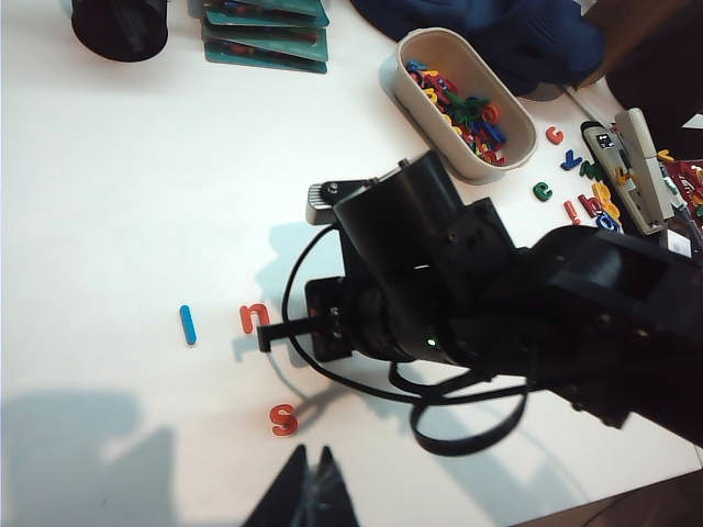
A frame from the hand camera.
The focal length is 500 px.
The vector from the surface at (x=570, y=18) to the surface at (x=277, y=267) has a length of 47 cm.
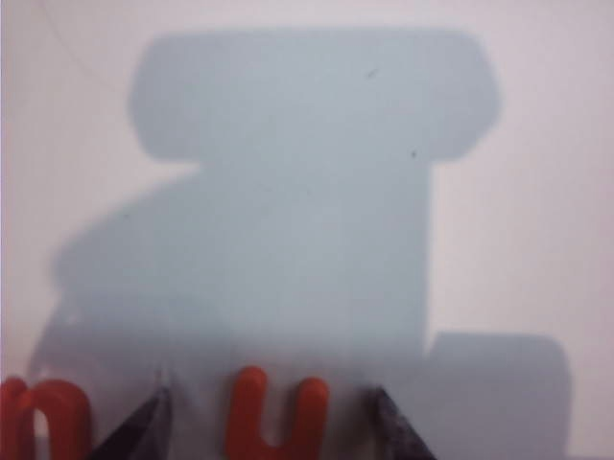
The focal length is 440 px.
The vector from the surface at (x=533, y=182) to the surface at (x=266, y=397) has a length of 8 cm.
